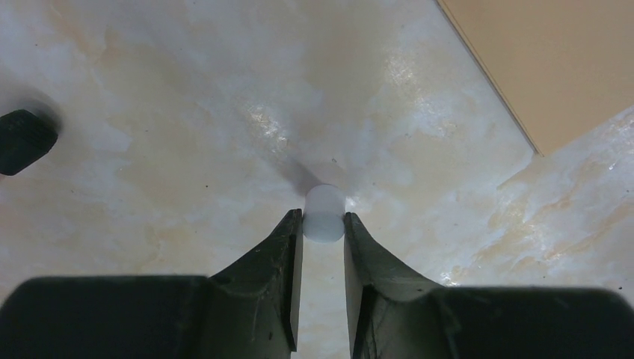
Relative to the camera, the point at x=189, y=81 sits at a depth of 13 cm.
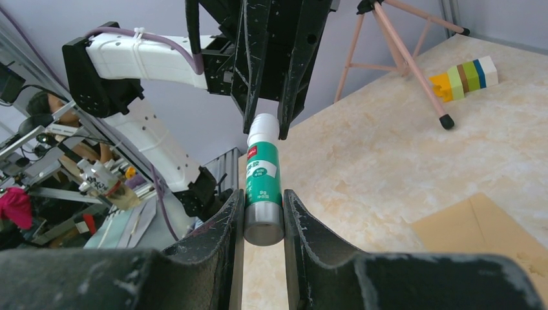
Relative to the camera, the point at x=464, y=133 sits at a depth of 50 cm.
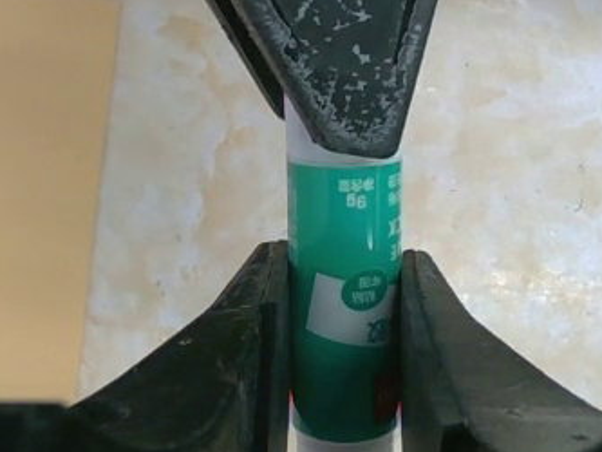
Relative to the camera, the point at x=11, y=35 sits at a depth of 35 cm.
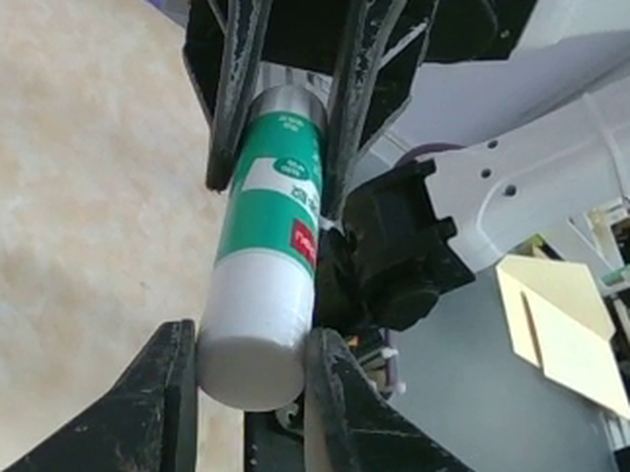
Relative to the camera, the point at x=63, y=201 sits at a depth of 52 cm.
